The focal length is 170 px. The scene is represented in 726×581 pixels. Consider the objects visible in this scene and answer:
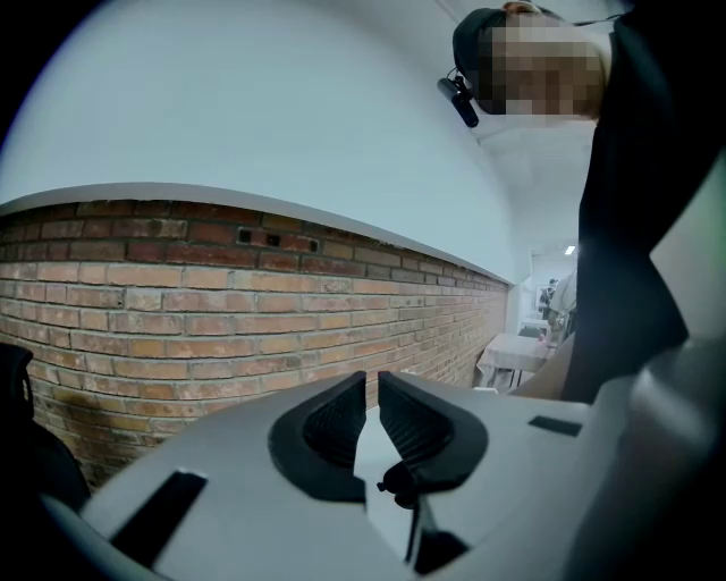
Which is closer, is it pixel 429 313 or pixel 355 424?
pixel 355 424

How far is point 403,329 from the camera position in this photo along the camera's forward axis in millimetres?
754

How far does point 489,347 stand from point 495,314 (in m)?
0.646

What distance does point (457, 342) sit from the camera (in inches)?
44.11

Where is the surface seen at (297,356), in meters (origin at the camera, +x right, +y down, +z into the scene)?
(-0.202, 0.206, 0.480)

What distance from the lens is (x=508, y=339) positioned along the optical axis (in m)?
1.558

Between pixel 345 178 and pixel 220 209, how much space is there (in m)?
0.339

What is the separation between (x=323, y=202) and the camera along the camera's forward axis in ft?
1.216

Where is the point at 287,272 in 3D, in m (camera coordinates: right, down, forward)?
(-0.219, -0.046, 0.463)

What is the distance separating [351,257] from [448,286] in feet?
2.335

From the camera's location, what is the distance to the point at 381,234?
536mm

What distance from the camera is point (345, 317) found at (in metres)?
0.578

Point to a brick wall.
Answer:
(170, 306)

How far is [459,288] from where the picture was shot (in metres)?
1.107

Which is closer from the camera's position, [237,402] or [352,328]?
[237,402]

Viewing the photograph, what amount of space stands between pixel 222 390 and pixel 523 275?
3453 mm

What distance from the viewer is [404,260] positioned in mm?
752

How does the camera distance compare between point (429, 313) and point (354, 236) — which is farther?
point (429, 313)
